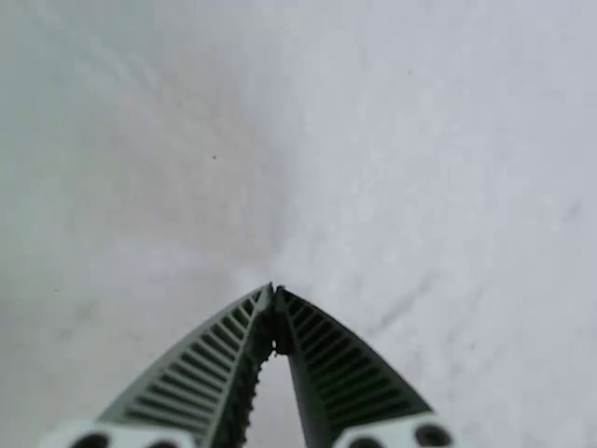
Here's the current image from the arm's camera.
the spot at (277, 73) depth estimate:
0.128m
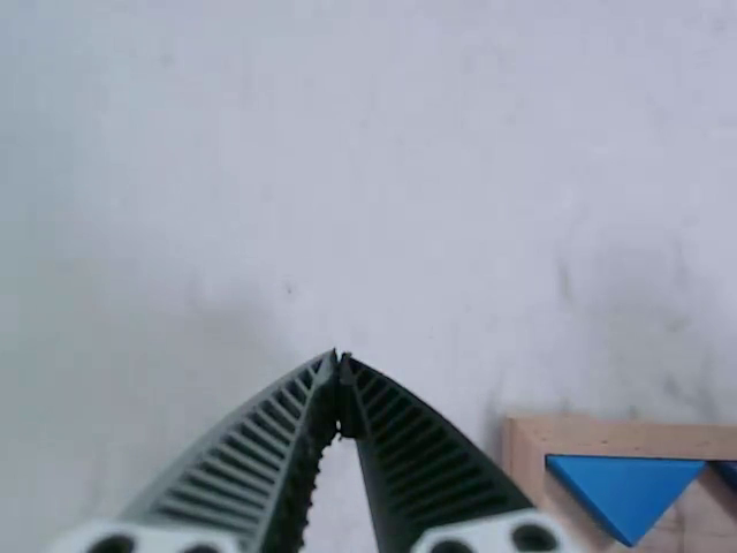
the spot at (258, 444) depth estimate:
0.096m
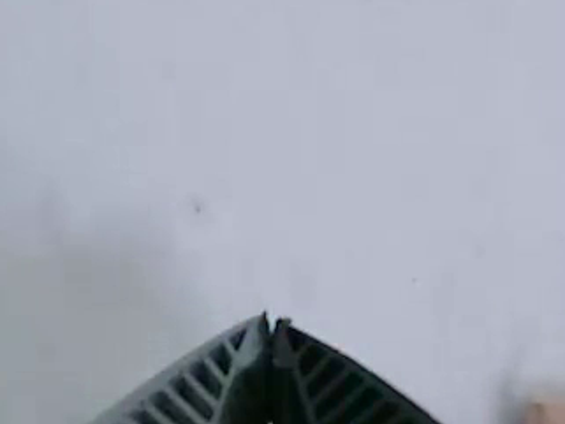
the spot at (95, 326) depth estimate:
0.160m
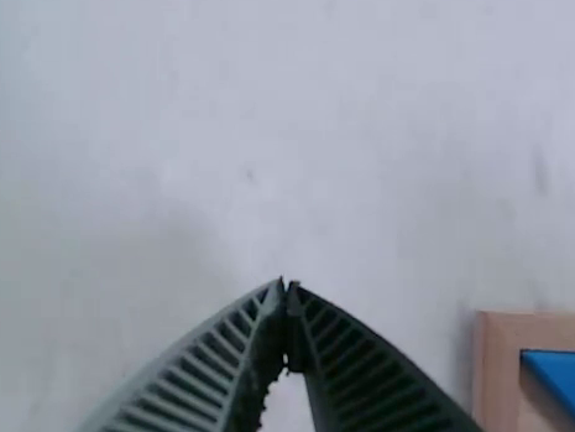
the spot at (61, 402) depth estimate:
0.159m
